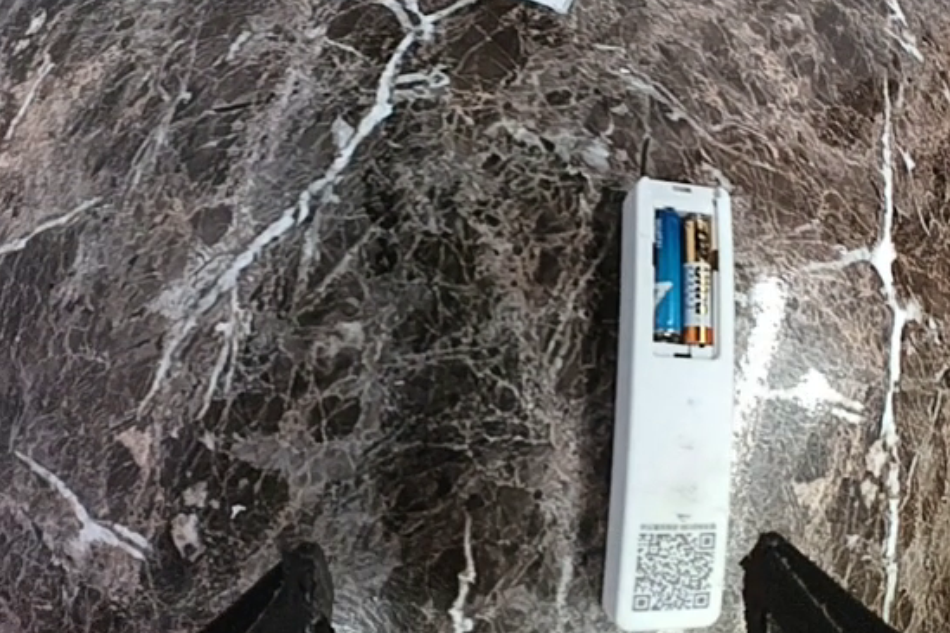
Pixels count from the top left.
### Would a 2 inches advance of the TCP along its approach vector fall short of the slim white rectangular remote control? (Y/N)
Y.

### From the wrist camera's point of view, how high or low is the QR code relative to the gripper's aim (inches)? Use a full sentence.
In the tool frame, the up-or-down offset from the tool line to the QR code is 2.5 inches down.

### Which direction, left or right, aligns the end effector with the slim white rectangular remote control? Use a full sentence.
To grasp the slim white rectangular remote control, the jaws have to slide right.

